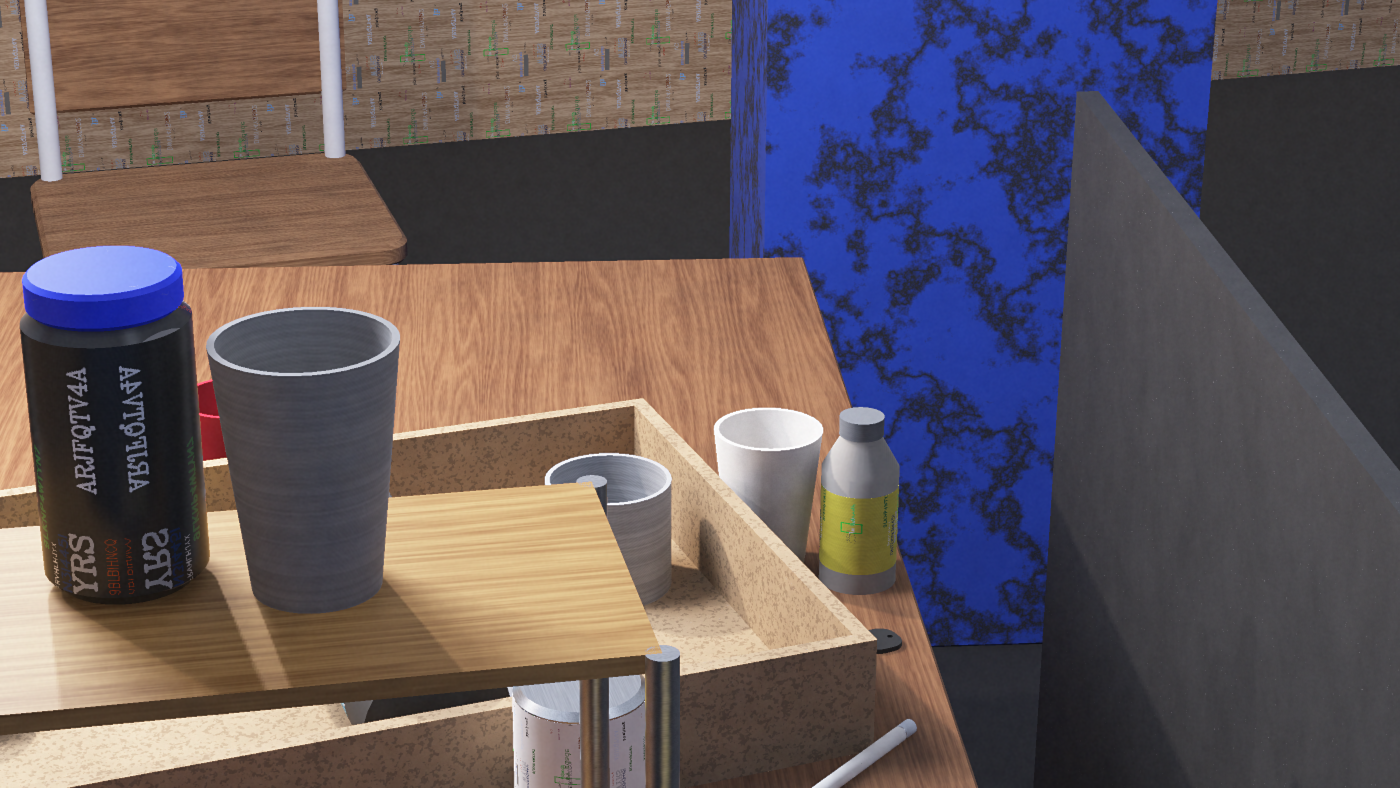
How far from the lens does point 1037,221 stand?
300.0 cm

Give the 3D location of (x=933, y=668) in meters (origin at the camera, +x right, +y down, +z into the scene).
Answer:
(0.149, 0.175, 1.650)

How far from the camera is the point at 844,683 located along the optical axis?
5.015ft

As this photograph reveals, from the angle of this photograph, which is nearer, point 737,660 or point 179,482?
point 179,482

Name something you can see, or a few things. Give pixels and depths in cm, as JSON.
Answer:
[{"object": "bottle", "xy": [859, 507], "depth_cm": 172.1}, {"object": "cup", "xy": [309, 449], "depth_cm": 99.1}]

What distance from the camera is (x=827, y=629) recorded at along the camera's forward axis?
1.57 m

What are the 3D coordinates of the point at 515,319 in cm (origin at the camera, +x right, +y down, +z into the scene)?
(-15.9, -6.4, 223.1)

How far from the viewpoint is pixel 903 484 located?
3.12 metres

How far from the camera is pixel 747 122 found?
316.9 centimetres

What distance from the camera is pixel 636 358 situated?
2.15 metres

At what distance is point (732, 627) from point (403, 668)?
2.376ft

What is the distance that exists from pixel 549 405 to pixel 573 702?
2.263 feet

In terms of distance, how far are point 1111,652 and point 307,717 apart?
91.3 centimetres

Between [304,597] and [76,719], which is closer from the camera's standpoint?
[76,719]

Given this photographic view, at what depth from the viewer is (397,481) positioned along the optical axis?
1809mm

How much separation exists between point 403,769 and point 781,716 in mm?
229

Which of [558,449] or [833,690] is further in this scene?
[558,449]

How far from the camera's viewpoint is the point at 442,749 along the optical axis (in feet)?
4.73
